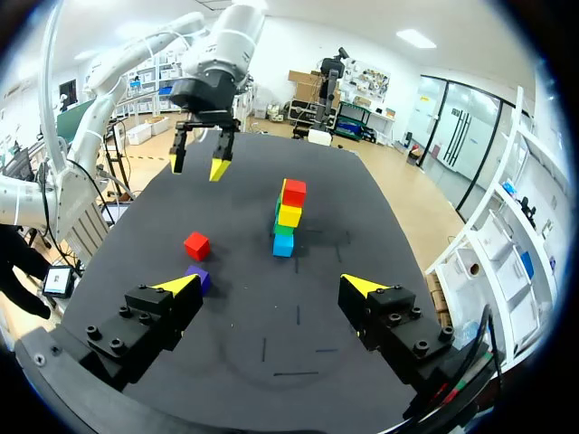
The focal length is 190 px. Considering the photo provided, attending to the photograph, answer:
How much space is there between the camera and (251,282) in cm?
27.7

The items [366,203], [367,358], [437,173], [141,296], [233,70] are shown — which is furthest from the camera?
[437,173]

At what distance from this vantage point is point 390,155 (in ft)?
11.52

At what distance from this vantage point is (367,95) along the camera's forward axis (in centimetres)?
359.3

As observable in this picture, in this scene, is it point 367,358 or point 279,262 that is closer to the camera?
point 367,358

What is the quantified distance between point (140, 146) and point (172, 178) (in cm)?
263.4

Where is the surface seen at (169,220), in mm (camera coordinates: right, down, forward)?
(-216, 20, 342)

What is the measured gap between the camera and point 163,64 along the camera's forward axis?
283.0 centimetres

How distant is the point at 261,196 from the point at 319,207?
0.14m

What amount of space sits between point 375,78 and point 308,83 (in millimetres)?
1738

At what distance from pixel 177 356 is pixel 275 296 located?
0.560 ft

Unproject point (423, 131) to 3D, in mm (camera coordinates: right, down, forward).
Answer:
(3618, -1951, 3391)

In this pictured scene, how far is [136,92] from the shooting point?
2.13 m

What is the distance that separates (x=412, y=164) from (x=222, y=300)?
15.302 feet

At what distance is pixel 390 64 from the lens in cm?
293.4

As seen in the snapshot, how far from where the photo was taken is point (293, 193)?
0.900ft

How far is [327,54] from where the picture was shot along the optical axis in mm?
3020

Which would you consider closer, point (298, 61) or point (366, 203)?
point (366, 203)

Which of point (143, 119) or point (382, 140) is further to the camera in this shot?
point (382, 140)

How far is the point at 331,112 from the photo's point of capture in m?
3.47

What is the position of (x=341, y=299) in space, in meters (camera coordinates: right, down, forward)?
(0.038, 0.053, 0.099)

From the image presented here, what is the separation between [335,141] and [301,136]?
777mm

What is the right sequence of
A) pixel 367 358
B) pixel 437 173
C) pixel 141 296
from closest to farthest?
pixel 141 296 → pixel 367 358 → pixel 437 173
